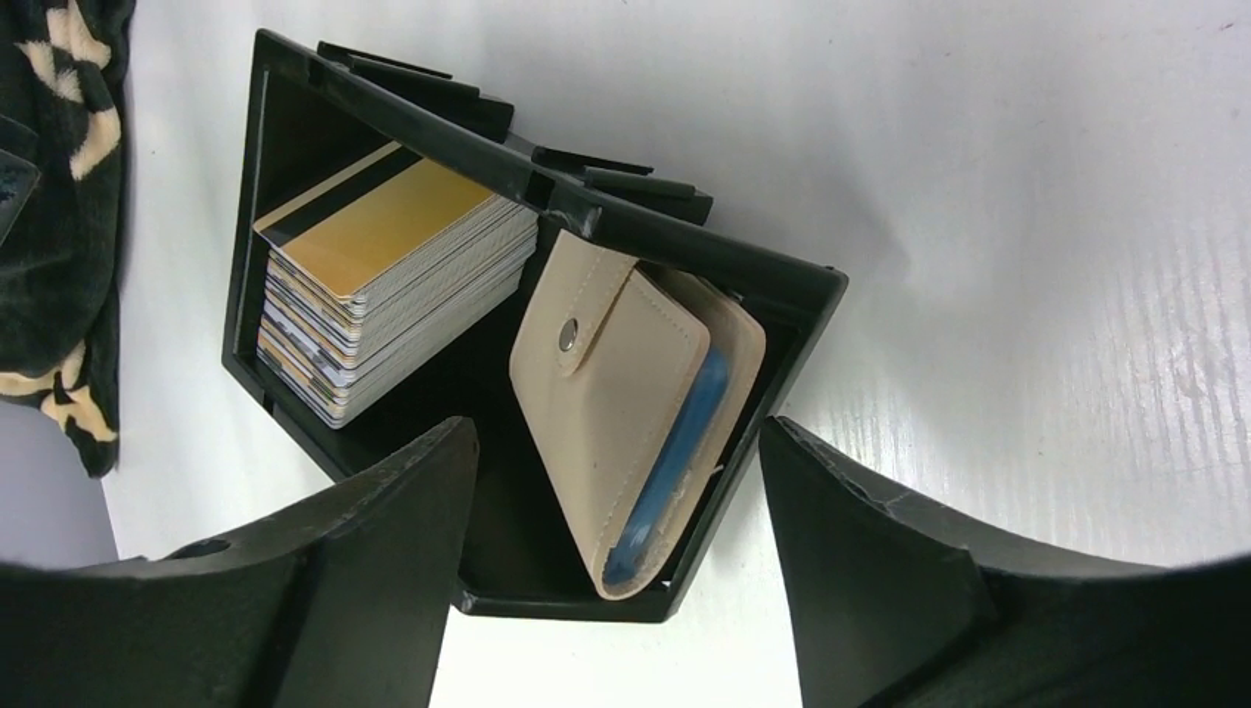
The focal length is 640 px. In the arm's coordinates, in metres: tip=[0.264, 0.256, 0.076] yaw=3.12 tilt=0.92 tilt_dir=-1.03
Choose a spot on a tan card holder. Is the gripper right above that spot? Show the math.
Tan card holder: at (618, 332)
Going straight down, the gripper lands at: (633, 421)
Offset right in the picture: about -0.010 m
Offset up in the picture: about 0.021 m
Picture right, in the arm's axes = (cos(yaw), sin(yaw)) = (cos(3.12), sin(3.12)) = (-1.000, 0.022)
Picture up, in the arm's axes = (-sin(yaw), cos(yaw)) = (-0.022, -1.000)
Move = offset right * picture right + offset up * picture up = -0.010 * (-1.000, 0.022) + 0.021 * (-0.022, -1.000) = (0.010, -0.021) m
Target = tip + move = (0.264, 0.256) + (0.010, -0.021) = (0.274, 0.235) m
Length of the move = sqrt(0.010^2 + (-0.021)^2) = 0.023 m
Lined up (within 0.02 m)? 0.023 >= 0.02, so no
